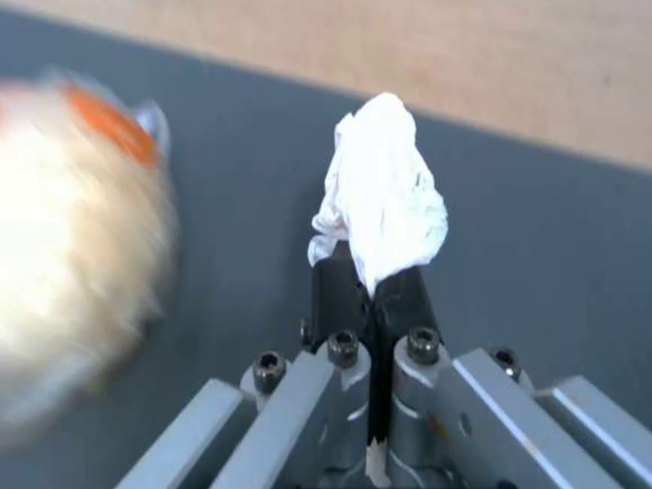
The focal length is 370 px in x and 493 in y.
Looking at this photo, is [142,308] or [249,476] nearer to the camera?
[249,476]

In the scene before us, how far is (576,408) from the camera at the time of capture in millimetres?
71

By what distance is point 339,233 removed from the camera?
13.6 centimetres

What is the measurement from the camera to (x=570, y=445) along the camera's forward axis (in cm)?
6.1

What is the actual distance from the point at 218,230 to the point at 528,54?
7.81 inches

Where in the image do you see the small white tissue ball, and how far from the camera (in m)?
(381, 194), 0.124 m

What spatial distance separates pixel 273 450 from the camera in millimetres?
63

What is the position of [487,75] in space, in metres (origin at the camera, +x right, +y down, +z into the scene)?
(0.093, -0.073, 0.211)

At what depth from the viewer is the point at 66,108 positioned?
115 millimetres

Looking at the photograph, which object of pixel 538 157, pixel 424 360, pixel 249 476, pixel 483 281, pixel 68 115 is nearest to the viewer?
pixel 249 476

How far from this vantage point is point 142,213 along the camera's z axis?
11.9cm

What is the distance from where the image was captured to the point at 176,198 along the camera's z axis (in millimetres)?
162

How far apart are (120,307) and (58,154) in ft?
0.122

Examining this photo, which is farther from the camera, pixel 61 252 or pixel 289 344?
pixel 289 344

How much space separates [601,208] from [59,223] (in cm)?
21.1

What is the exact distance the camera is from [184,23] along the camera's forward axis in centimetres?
23.0

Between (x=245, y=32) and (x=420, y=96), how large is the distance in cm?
11.1

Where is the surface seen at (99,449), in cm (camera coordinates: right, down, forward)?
(-7.4, 5.0, 11.8)
